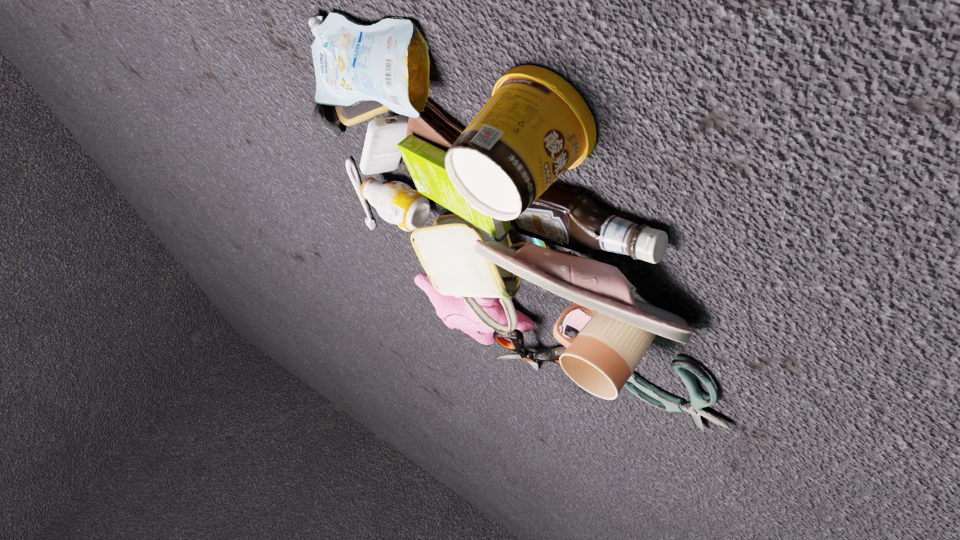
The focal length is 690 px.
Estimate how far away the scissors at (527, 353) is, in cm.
111.4
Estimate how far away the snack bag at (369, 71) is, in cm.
80.2
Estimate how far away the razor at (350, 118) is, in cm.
87.7
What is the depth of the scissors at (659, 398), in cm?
94.2
